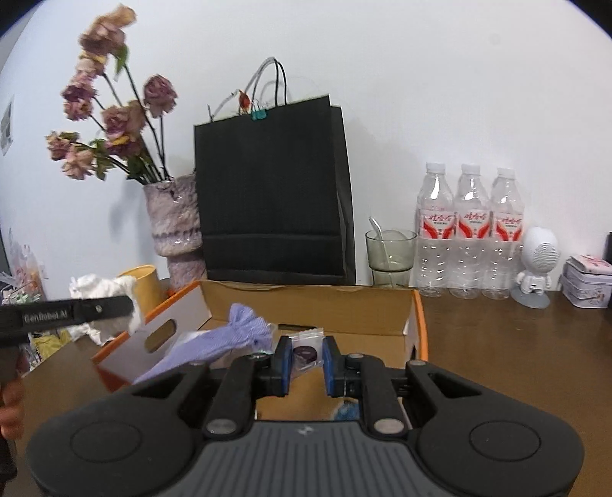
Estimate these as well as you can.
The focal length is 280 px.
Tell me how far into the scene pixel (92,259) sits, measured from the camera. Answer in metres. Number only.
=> 0.823
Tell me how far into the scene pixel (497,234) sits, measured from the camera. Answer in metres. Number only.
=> 0.383
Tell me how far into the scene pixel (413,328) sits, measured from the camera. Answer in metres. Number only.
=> 0.303
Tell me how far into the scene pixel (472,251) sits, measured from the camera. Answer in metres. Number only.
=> 0.410
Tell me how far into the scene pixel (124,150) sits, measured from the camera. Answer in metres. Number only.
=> 0.373
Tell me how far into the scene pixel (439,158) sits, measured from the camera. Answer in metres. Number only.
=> 0.415
